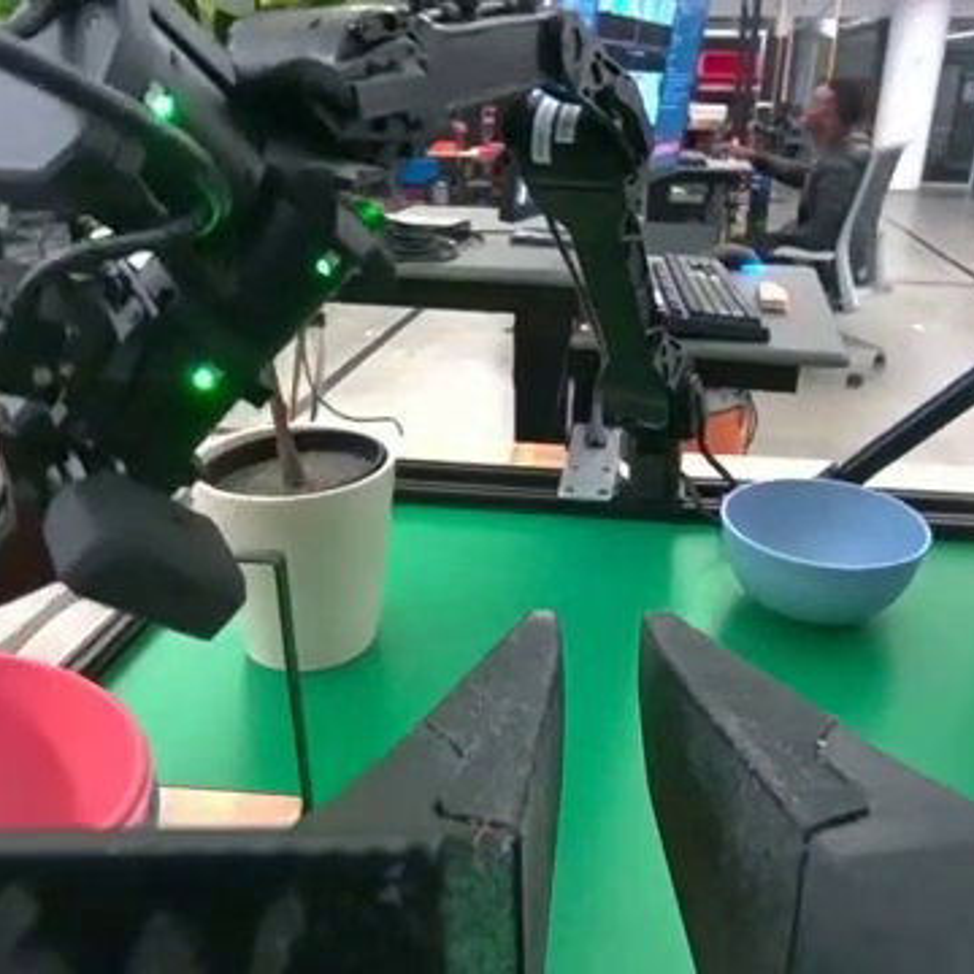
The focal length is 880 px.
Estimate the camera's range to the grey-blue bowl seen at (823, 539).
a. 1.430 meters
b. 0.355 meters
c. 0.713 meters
c
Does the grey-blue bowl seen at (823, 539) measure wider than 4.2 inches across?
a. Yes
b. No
a
